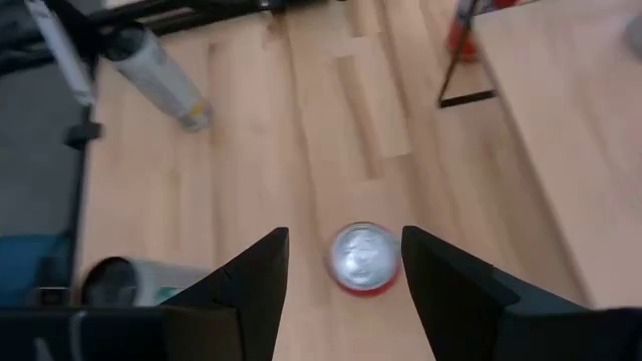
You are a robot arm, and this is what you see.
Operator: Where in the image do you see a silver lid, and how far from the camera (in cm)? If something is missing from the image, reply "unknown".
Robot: (365, 258), 26.6 cm
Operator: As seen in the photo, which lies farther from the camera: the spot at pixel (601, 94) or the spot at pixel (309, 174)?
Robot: The spot at pixel (309, 174).
